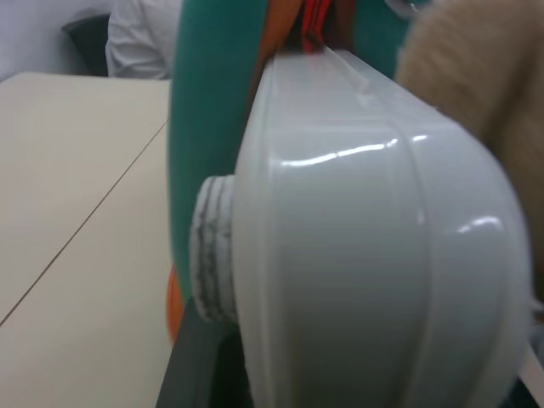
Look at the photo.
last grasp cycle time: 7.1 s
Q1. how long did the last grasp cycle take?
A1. The last grasp cycle took 7.1 s.

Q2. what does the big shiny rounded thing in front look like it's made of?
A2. It looks like glossy plastic.

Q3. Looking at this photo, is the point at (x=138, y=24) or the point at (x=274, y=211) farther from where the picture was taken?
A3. point at (x=138, y=24)

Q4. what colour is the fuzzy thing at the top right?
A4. It's tan brown.

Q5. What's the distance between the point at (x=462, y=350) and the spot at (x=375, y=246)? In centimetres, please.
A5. 2.0

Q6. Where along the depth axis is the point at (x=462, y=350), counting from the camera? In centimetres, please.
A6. 4.6

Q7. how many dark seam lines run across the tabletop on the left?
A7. There's one seam line.

